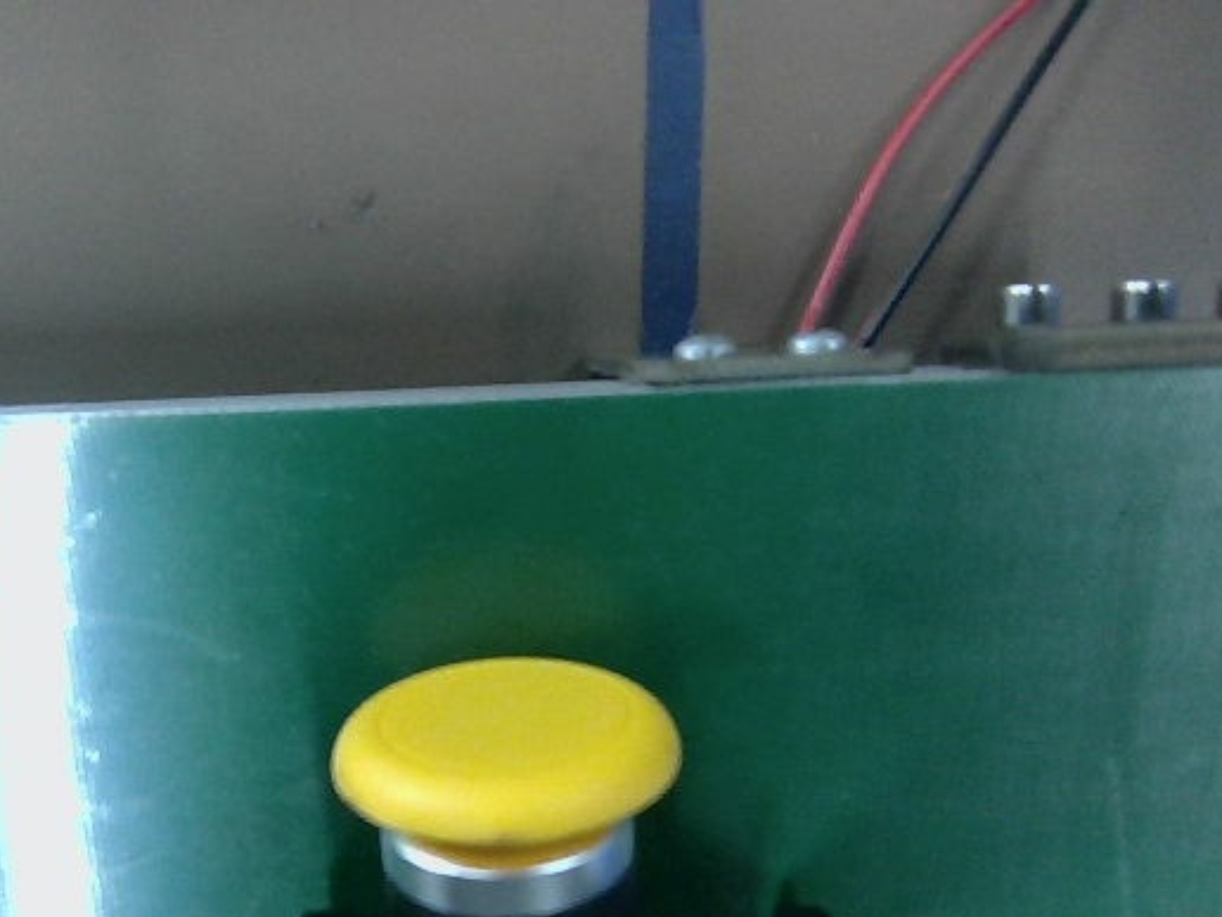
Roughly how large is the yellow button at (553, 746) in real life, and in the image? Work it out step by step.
Real span ≈ 4.0 cm
Edge pixels: (338, 788), (672, 724)
Span in pixels = sqrt((672 - 338)^2 + (788 - 724)^2) = 340 px
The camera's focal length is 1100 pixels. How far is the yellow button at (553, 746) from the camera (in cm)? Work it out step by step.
Distance from the camera = focal length * real span / span in pixels = 1100 * 4.0 / 340 = 12.9 cm
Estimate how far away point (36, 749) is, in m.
0.151
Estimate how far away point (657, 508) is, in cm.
14.2
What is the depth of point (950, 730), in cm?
14.7
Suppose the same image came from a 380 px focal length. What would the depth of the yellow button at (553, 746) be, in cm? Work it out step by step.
Distance from the camera = focal length * real span / span in pixels = 380 * 4.0 / 340 = 4.5 cm
